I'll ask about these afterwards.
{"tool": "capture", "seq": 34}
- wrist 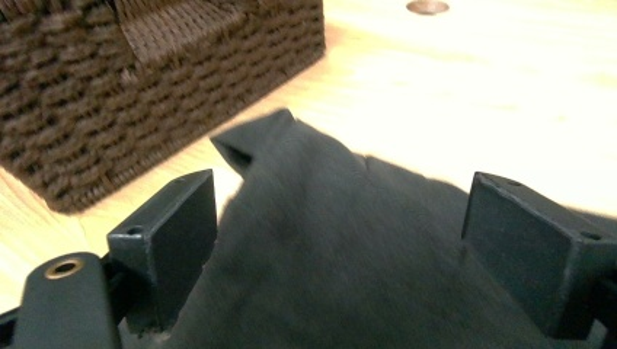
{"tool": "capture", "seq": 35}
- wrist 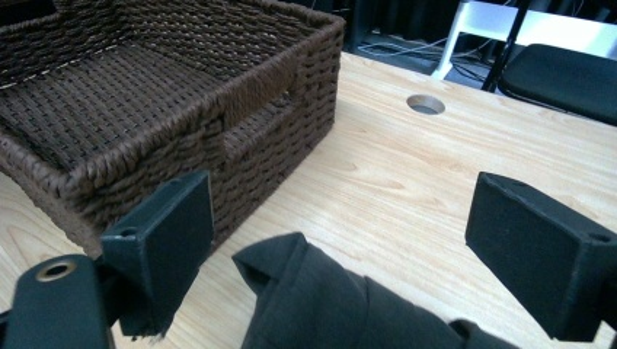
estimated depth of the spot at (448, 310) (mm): 219
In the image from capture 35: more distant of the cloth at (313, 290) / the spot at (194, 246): cloth at (313, 290)
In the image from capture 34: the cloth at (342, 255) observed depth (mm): 126
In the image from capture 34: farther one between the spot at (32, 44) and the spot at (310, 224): spot at (32, 44)
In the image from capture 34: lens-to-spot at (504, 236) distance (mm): 80
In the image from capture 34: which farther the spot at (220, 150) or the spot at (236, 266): spot at (220, 150)
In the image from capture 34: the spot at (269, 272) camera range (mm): 119
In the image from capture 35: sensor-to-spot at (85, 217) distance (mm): 141
